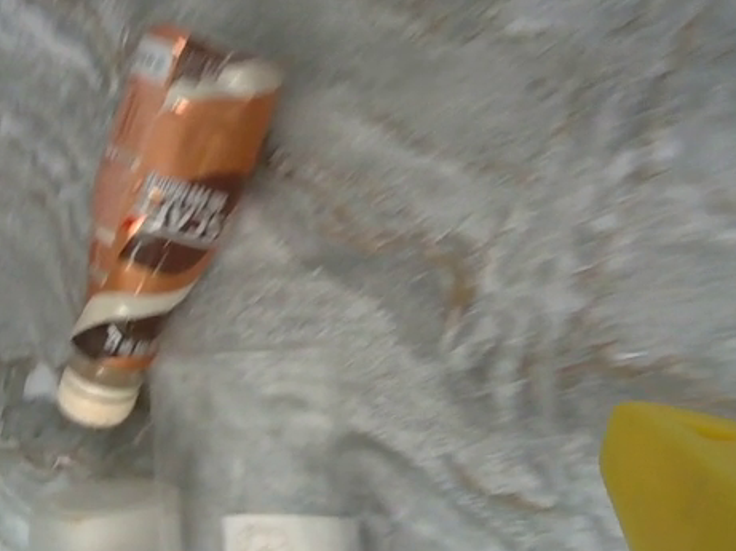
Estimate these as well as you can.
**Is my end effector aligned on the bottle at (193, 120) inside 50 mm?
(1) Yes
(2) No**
1

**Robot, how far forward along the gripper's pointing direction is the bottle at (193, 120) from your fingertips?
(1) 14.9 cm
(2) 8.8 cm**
1

